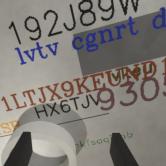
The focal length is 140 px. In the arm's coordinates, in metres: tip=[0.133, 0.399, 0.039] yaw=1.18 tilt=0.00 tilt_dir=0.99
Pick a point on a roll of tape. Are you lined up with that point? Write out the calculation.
Roll of tape: pixel (50, 135)
Spot straight below the gripper: (70, 104)
Offset right in the picture ≈ -0.022 m
Offset up in the picture ≈ -0.028 m
Picture right, in the arm's axes = (cos(yaw), sin(yaw)) = (cos(1.18), sin(1.18)) = (0.381, 0.925)
Picture up, in the arm's axes = (-sin(yaw), cos(yaw)) = (-0.925, 0.381)
Move = offset right * picture right + offset up * picture up = -0.022 * (0.381, 0.925) + (-0.028) * (-0.925, 0.381) = (0.018, -0.031) m
Goal = tip + move = (0.133, 0.399) + (0.018, -0.031) = (0.151, 0.368) m
Length of the move = sqrt(0.018^2 + (-0.031)^2) = 0.036 m
Lined up (within 0.02 m)? 0.036 >= 0.02, so no
